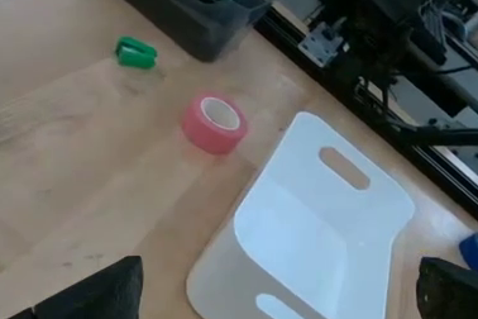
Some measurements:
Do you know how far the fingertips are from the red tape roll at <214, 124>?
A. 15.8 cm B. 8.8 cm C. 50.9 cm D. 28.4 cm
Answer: D
